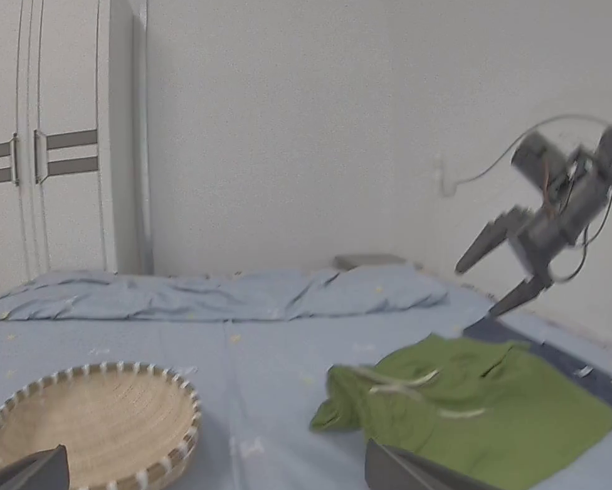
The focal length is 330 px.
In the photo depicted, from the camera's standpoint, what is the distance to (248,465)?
34.4cm

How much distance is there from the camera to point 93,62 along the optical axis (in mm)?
1130

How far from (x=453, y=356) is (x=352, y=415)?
1.177 feet

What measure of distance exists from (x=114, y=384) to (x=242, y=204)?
61.44 inches

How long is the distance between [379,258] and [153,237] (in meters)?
1.346

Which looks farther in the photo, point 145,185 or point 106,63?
point 145,185

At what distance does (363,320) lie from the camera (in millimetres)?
933

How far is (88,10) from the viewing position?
1.084m

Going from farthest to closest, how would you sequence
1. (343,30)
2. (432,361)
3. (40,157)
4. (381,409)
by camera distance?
(343,30), (40,157), (432,361), (381,409)

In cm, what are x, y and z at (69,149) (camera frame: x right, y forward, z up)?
(-97.6, 113.9, 44.8)

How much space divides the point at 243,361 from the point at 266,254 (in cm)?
136.5

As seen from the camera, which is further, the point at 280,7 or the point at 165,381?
the point at 280,7

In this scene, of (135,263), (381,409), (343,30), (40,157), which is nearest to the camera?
(381,409)

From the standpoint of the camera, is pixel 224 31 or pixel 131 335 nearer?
pixel 131 335

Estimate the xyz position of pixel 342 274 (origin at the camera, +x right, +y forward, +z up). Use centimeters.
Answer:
(13.3, 119.5, -10.3)

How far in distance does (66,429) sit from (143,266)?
1.557 meters

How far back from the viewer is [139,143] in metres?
1.663

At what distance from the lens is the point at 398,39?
1.938 m

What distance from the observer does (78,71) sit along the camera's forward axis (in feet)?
3.651

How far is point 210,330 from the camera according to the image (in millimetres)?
777

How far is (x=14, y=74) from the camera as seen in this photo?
3.314 ft

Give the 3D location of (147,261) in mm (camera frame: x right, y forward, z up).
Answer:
(-919, 1759, -80)

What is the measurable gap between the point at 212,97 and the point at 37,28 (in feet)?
3.279
